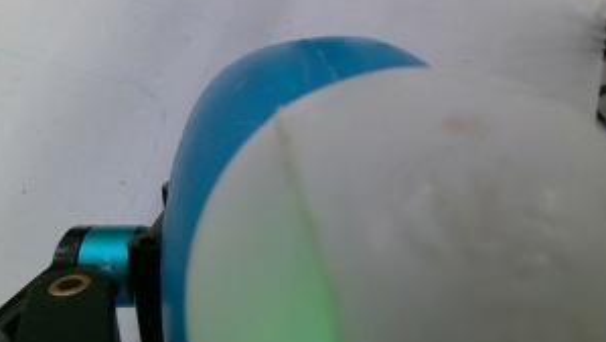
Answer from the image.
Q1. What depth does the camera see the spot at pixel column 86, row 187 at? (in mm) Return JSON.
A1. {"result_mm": 309}

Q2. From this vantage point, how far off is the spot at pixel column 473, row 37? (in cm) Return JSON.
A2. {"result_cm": 35.3}

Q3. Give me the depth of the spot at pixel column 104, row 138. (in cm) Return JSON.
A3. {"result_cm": 32.1}

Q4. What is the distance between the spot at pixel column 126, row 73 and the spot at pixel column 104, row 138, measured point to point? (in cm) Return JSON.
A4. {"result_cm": 5.5}

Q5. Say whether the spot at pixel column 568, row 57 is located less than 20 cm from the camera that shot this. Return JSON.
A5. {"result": false}

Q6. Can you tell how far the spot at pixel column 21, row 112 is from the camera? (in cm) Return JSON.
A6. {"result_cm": 32.7}

